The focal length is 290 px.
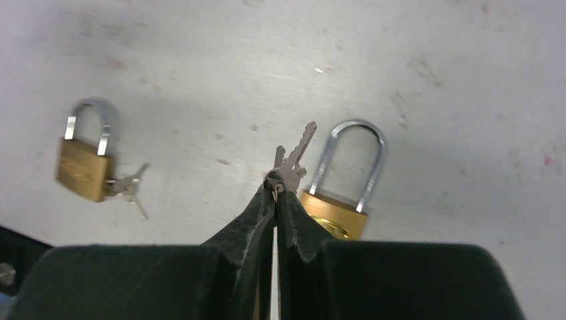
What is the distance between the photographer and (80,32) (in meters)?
0.294

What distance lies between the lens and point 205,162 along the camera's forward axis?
276 mm

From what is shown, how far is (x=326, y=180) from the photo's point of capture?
0.811ft

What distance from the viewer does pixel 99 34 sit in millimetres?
288

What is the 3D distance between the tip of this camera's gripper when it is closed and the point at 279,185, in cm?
0.5

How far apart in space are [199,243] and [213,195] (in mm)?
53

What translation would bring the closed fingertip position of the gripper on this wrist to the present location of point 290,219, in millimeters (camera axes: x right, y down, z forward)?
(6, 2, -49)

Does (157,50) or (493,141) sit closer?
(493,141)

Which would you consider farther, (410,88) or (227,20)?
(227,20)

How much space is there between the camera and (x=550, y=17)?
0.192 m

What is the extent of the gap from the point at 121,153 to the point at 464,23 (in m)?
0.325

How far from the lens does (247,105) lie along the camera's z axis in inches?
10.12

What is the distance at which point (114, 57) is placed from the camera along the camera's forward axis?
287 millimetres

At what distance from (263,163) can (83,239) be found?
24.4 cm

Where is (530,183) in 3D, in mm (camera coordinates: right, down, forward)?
(181, 17, 207)

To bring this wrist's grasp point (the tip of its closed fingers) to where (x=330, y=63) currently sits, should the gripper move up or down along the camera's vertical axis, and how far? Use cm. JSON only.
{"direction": "up", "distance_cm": 9.6}

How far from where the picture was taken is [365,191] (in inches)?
9.37

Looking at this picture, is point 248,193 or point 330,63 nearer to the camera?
point 330,63

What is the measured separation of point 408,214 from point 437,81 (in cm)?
10.5

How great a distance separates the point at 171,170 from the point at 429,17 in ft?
0.848

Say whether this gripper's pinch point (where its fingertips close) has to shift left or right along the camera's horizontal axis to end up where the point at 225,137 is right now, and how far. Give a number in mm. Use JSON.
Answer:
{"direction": "left", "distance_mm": 48}

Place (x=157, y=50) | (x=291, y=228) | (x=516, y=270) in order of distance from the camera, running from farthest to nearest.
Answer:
(x=157, y=50), (x=516, y=270), (x=291, y=228)

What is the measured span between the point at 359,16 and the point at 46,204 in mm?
397

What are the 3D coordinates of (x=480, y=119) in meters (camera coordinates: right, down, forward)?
(0.147, -0.029, 0.210)

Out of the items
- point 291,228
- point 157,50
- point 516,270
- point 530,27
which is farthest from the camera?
point 157,50

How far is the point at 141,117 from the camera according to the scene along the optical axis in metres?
0.289

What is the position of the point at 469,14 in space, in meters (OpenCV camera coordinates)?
(0.134, -0.103, 0.203)
